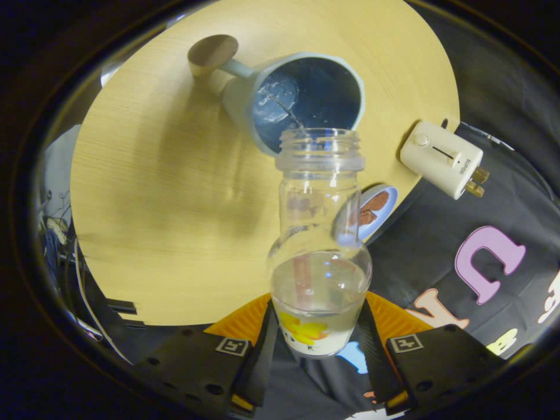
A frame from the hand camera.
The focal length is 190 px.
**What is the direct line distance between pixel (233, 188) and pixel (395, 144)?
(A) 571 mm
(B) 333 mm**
(B) 333 mm

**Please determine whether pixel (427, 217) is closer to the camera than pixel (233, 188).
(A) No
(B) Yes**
(A) No

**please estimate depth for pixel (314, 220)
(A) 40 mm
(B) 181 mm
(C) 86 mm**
(C) 86 mm

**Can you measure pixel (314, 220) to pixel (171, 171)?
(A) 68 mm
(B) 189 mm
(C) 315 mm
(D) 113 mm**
(B) 189 mm

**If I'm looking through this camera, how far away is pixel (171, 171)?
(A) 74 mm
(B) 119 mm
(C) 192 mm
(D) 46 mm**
(C) 192 mm

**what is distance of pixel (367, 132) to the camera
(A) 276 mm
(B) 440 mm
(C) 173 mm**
(A) 276 mm

